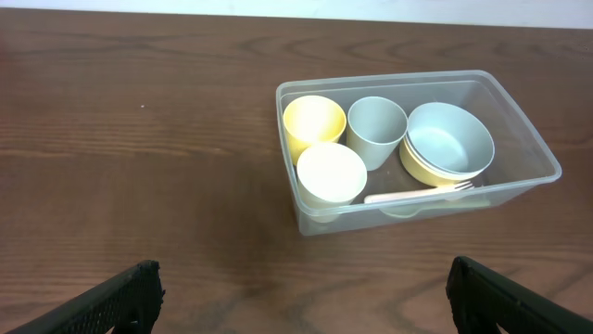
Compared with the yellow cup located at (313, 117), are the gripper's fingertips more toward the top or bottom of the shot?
bottom

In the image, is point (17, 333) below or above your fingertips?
below

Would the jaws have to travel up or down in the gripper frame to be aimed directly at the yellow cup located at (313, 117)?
down

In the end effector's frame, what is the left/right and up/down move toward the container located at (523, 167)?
288 mm to the right, 96 mm down

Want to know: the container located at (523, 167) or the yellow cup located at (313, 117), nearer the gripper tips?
the yellow cup

